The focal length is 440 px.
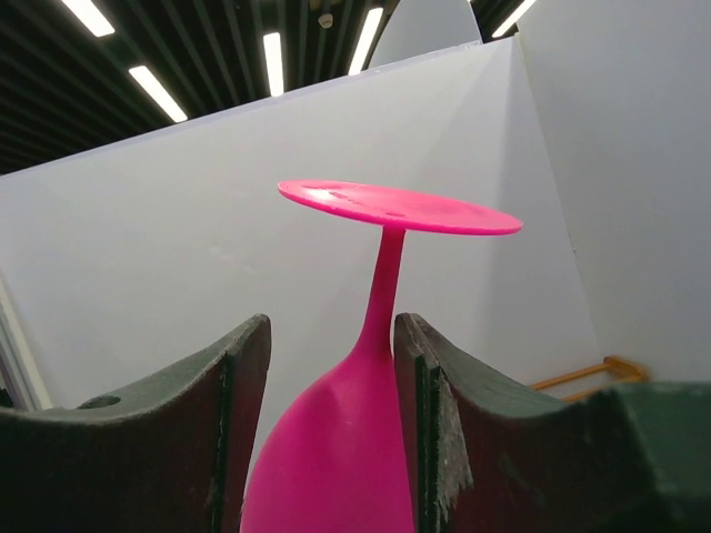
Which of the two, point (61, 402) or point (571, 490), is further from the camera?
point (61, 402)

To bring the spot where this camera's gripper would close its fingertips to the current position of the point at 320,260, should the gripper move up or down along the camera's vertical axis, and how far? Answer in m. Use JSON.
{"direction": "up", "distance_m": 0.036}

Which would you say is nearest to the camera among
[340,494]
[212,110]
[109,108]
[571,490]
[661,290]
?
[571,490]

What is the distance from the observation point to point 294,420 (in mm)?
148

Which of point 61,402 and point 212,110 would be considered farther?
point 212,110

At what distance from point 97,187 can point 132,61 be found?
2.39 meters

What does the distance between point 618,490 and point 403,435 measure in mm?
99

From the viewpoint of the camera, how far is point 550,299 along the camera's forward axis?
86.5 cm

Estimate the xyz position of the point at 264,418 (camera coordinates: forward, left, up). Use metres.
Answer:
(0.824, 0.173, -0.279)

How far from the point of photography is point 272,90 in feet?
12.08

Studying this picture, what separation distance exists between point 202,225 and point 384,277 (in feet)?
2.35

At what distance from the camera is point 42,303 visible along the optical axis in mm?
769

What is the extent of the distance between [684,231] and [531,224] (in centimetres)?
26.8

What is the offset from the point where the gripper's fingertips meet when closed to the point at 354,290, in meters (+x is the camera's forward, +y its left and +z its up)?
(0.676, -0.006, -0.020)

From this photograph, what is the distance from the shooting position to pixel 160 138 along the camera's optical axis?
776 millimetres

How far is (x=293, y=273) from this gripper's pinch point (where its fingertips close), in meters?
0.67

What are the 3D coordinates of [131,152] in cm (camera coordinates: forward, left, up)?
(77.3, 40.0, 21.0)

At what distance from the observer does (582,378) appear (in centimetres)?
84.3

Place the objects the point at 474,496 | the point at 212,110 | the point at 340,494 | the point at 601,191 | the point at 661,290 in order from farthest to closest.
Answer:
the point at 212,110 → the point at 601,191 → the point at 661,290 → the point at 340,494 → the point at 474,496

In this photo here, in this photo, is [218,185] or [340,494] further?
[218,185]

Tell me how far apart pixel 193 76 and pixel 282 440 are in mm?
3503

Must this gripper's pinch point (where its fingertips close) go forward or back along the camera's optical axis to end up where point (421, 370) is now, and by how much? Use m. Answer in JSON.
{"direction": "back", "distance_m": 0.047}

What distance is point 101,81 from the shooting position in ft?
9.14

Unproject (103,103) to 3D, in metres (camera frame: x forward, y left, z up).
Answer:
(3.043, 1.777, 1.174)

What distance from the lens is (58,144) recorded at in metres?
3.38

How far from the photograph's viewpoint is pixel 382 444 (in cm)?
13.9

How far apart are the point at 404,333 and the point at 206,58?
10.763 feet
